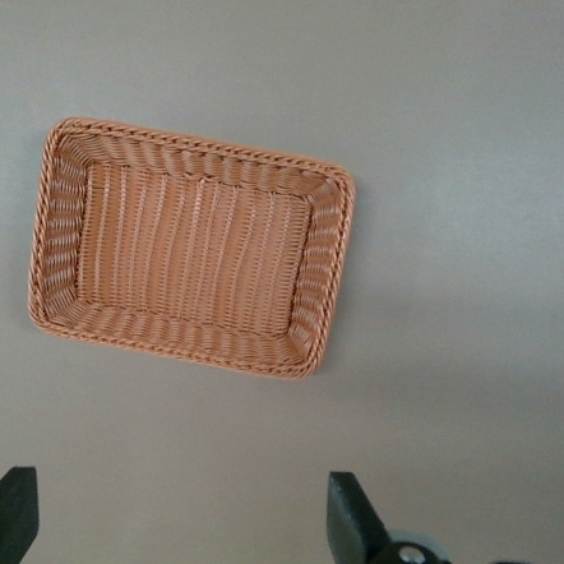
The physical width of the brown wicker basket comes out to 240 millimetres.
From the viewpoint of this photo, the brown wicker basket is 605 millimetres away.
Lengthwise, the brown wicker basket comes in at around 342 millimetres.
